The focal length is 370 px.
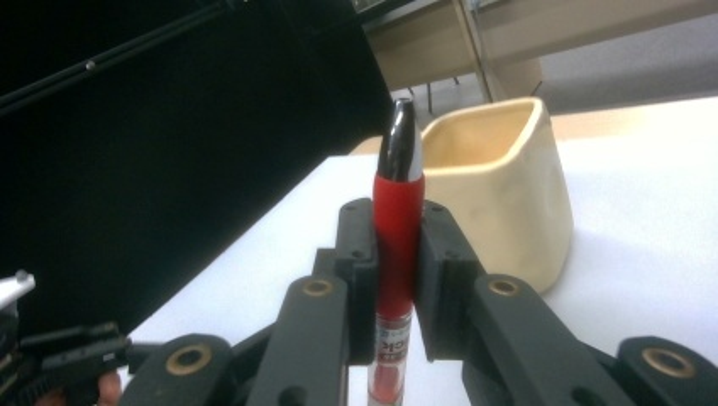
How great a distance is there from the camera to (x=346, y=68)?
4.648 feet

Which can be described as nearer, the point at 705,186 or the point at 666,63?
the point at 705,186

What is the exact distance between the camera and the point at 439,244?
0.08 metres

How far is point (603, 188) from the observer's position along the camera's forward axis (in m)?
0.30

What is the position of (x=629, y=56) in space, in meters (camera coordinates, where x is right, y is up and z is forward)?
(1.404, 0.761, 1.895)

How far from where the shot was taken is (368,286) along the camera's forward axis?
0.241 feet

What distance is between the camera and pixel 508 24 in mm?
1497

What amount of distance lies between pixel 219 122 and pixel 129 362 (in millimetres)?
1134

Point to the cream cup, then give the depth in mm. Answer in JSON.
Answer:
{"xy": [500, 195], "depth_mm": 202}

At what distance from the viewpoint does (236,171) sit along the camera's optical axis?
51.82 inches

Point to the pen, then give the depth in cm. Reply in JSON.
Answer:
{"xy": [398, 212], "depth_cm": 8.5}

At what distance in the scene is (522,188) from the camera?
0.20 meters

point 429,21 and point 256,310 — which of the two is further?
point 429,21

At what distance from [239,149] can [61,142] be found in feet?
1.65

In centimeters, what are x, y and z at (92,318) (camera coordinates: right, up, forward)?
(-75.6, -33.0, 103.7)

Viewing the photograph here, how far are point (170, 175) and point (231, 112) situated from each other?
30.7 centimetres

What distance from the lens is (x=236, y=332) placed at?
0.37 m

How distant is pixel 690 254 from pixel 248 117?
4.331ft

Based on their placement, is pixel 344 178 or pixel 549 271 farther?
pixel 344 178
